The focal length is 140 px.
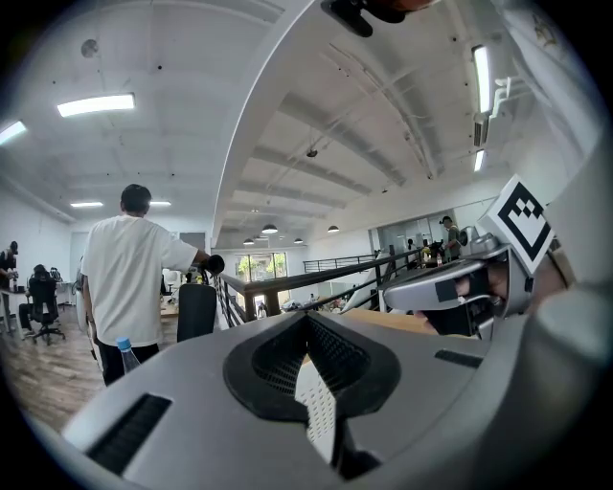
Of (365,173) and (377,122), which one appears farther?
(365,173)

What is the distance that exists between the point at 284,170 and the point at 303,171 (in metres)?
0.513

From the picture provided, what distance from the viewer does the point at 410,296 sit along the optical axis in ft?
0.380

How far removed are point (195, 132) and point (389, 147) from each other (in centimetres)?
430.1

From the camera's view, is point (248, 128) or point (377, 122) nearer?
point (248, 128)

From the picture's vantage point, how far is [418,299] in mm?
109

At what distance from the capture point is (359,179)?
4.665 meters

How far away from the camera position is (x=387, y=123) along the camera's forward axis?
2197 millimetres

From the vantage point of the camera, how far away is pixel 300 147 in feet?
9.834

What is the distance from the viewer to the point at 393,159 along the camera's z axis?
342.2 centimetres

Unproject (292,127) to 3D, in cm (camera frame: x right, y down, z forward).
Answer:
(-24.5, -224.4, 238.5)

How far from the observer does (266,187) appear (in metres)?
4.410

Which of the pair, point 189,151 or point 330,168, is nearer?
point 189,151

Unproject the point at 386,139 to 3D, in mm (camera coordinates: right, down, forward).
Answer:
(1889, -2403, 2678)

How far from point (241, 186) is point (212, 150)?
1.451 meters

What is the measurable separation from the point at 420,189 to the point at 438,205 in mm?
870

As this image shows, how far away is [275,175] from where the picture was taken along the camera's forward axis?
3907 millimetres

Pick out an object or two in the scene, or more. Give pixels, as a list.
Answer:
- white ceiling (192,58)
